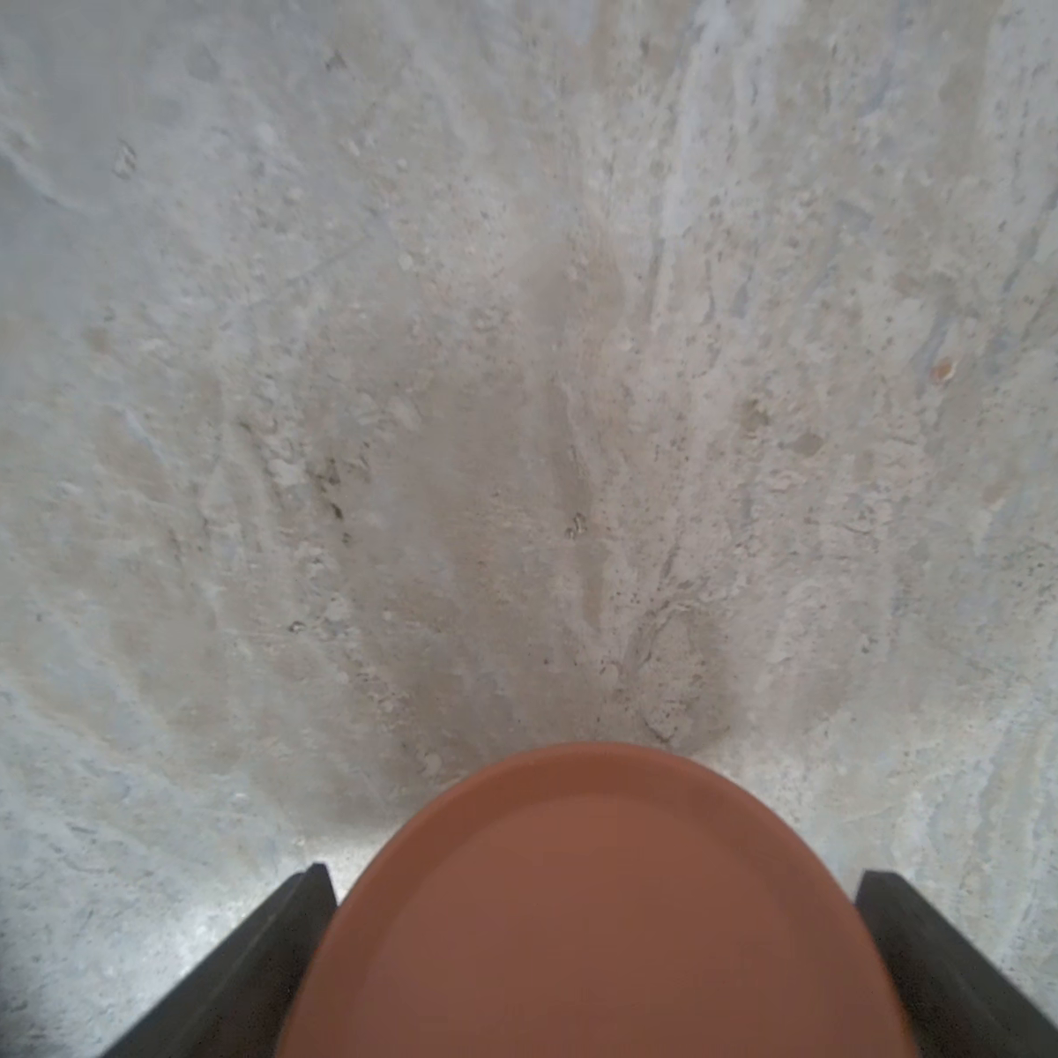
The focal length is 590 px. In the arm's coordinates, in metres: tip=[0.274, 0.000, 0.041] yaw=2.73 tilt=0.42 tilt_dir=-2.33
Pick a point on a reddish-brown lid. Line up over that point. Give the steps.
Reddish-brown lid: at (596, 915)
Where the gripper would land: (594, 900)
Gap right in the picture ~ -0.003 m
Gap up in the picture ~ 0.010 m (as if seen from straight overhead; perspective puts the point's pixel below the landing spot)
Picture right, in the arm's axes = (cos(yaw), sin(yaw)) = (cos(2.73), sin(2.73)) = (-0.916, 0.400)
Picture up, in the arm's axes = (-sin(yaw), cos(yaw)) = (-0.400, -0.916)
Move = gap right * picture right + gap up * picture up = -0.003 * (-0.916, 0.400) + 0.010 * (-0.400, -0.916) = (-0.001, -0.010) m
Target = tip + move = (0.274, 0.000) + (-0.001, -0.010) = (0.273, -0.010) m
Length of the move = sqrt((-0.001)**2 + (-0.010)**2) = 0.010 m
Lined up before the move (within 0.02 m)? 0.010 < 0.02, so yes
